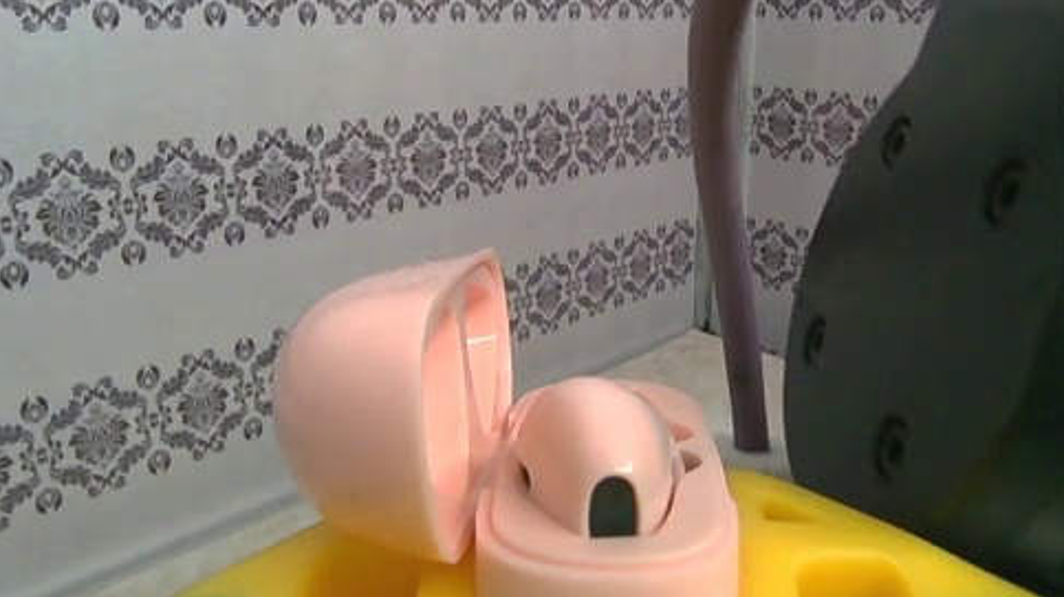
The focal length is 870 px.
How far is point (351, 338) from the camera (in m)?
0.065
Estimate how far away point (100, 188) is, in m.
0.480
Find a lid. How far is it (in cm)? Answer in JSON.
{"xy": [397, 368], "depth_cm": 6.3}
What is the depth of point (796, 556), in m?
0.069
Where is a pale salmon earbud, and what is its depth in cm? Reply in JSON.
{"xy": [593, 446], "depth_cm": 6.4}
